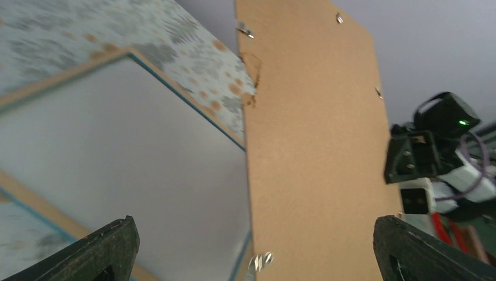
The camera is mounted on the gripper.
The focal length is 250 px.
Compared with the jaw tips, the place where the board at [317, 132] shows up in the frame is higher.
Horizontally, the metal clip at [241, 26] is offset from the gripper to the left.
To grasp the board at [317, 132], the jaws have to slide right.
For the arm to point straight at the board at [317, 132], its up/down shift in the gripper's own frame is 2.9 cm down.
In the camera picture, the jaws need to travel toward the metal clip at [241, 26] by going up.
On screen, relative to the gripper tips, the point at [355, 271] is lower.
